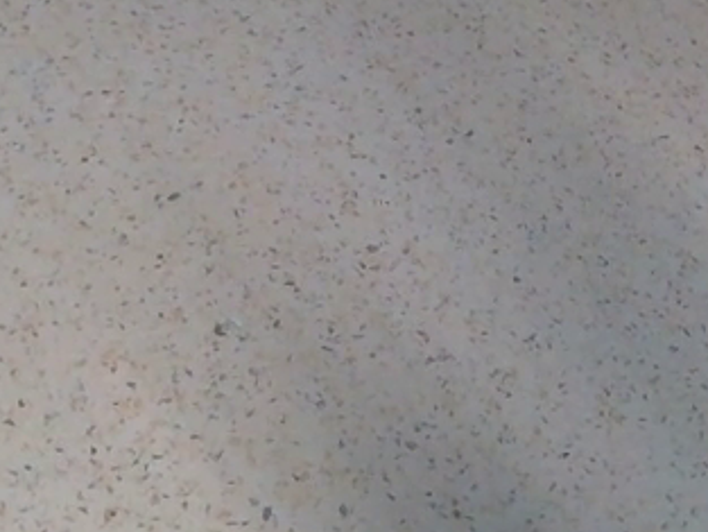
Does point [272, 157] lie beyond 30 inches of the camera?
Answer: no
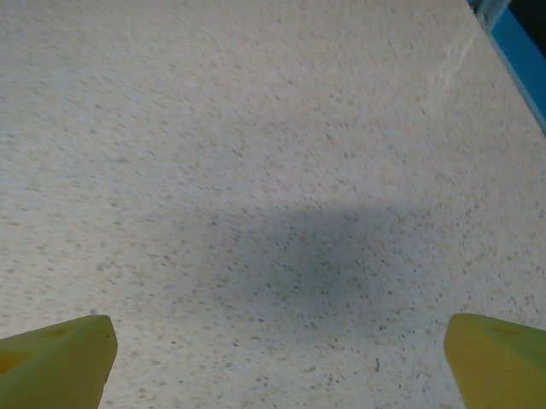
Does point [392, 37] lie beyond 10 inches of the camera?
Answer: yes
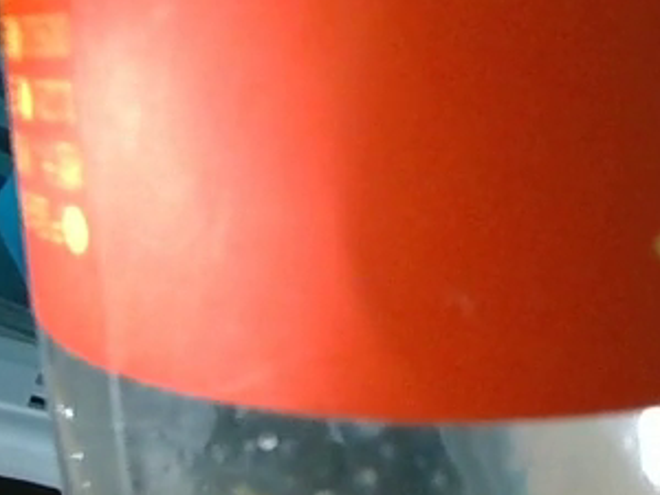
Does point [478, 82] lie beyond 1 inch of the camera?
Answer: yes
